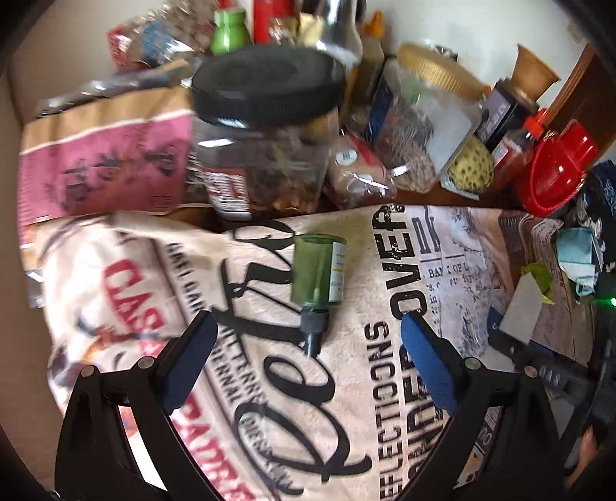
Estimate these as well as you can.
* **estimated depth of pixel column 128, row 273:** 134 mm.
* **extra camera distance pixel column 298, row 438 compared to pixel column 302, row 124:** 40 mm.
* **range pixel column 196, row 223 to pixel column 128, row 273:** 67 mm.
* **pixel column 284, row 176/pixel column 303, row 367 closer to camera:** Pixel column 284, row 176.
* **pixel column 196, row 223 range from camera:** 168 mm.
